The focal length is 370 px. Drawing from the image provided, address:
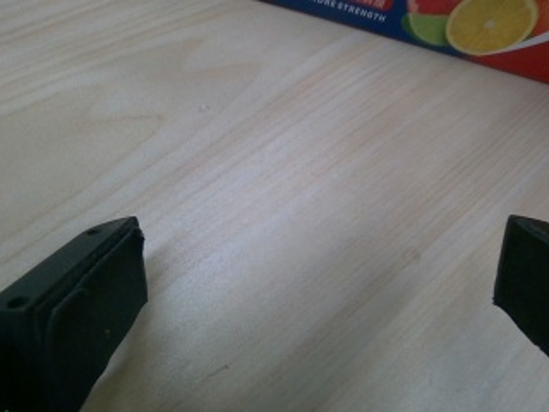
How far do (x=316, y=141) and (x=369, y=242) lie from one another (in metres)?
0.04

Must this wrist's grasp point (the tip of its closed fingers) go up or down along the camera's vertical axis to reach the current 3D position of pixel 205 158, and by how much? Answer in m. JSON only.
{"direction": "up", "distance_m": 0.023}

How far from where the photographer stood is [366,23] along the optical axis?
15.4 centimetres

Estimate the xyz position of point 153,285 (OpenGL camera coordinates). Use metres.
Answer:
(-0.034, -0.022, -0.106)

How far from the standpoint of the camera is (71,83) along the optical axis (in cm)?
12.6

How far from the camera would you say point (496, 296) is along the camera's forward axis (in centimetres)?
8.7

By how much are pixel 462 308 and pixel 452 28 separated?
4.37 inches

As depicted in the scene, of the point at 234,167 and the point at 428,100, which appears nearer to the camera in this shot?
the point at 234,167

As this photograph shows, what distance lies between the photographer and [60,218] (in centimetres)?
10.9

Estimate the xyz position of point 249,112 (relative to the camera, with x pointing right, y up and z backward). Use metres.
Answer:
(-0.009, 0.033, -0.132)

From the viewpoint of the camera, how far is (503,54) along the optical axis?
0.15 meters

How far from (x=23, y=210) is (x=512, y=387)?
0.15 m

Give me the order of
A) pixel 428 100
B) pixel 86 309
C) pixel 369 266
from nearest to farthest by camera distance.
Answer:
pixel 86 309 < pixel 369 266 < pixel 428 100

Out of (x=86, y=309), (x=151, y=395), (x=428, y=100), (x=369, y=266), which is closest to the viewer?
(x=86, y=309)

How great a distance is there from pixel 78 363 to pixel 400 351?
3.36 inches

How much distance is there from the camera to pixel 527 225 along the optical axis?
78 mm

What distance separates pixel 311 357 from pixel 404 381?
0.03 metres

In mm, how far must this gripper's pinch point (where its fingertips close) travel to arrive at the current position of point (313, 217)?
8

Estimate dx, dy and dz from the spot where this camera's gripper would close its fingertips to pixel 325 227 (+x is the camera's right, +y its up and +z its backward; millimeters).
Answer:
(4, 1, -6)

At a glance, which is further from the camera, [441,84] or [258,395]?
[441,84]

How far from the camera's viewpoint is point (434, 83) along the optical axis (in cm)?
15.1

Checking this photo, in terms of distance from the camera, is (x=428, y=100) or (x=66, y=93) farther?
(x=428, y=100)

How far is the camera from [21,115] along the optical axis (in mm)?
119

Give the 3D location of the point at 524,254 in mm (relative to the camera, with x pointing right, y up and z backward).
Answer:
(53, -10, -78)

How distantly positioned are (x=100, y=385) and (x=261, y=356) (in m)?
0.04

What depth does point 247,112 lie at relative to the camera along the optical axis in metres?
0.13

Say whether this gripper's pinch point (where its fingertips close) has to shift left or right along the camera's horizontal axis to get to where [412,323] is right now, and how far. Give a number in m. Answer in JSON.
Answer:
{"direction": "right", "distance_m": 0.030}
